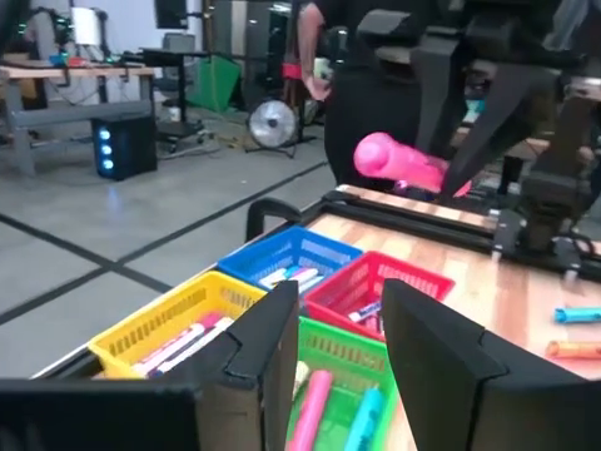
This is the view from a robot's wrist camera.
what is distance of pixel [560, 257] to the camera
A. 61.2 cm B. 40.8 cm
A. 61.2 cm
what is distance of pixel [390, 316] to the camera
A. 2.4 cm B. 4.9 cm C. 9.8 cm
C. 9.8 cm
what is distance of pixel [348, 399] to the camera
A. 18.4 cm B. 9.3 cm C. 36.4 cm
C. 36.4 cm
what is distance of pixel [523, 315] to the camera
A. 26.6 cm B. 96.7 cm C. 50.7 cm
C. 50.7 cm
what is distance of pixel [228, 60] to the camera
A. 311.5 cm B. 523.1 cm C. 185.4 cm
B. 523.1 cm
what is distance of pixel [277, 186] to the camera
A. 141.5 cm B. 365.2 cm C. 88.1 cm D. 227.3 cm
B. 365.2 cm
